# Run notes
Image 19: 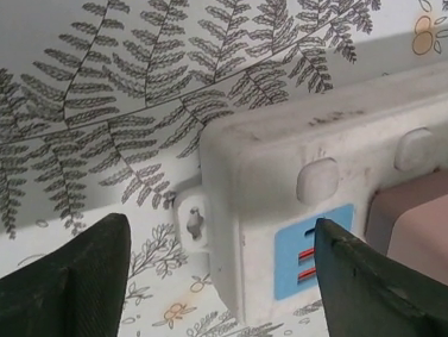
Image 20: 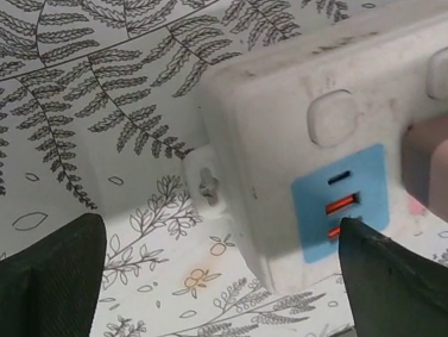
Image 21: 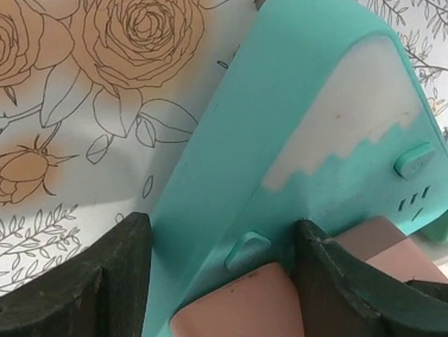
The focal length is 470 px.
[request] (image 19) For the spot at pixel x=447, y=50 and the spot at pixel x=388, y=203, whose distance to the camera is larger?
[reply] spot at pixel x=447, y=50
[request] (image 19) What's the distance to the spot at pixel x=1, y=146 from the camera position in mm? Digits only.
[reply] 135
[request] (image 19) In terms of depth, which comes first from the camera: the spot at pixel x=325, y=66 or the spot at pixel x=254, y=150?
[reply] spot at pixel x=254, y=150
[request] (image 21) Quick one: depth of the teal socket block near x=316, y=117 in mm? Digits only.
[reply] 117
